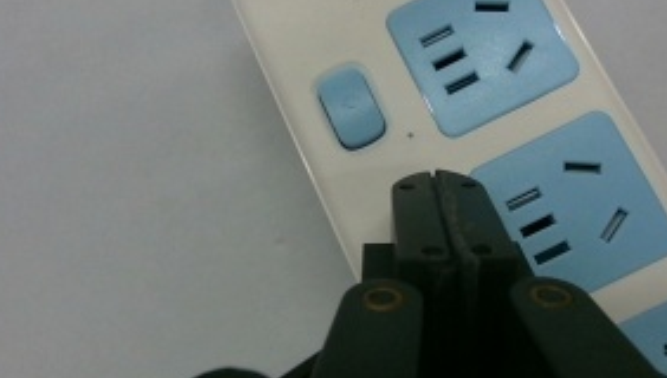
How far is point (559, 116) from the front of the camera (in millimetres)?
107

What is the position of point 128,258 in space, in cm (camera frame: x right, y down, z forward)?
(-5.9, 2.0, 15.9)

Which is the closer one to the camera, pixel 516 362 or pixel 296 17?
pixel 516 362

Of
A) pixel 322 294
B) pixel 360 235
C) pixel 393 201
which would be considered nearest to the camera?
pixel 393 201

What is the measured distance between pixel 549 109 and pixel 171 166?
10.9 cm

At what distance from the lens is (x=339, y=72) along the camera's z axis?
119mm

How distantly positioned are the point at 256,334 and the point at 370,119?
0.07 metres

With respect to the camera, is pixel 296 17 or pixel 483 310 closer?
pixel 483 310

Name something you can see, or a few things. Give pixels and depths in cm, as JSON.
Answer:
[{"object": "power strip", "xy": [287, 3], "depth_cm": 12.5}, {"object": "blue rocker switch", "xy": [351, 109], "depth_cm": 11.7}]

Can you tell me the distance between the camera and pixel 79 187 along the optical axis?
165 mm

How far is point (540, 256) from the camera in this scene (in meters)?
0.10

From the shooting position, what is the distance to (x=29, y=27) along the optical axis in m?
0.18

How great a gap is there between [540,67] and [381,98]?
1.42 inches

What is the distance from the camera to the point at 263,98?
156mm

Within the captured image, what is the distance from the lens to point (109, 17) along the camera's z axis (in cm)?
17.1

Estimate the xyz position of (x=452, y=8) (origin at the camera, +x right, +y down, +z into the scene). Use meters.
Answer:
(0.028, -0.042, 0.116)

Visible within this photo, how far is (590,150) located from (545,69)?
20 millimetres

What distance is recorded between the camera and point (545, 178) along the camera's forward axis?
0.11 metres
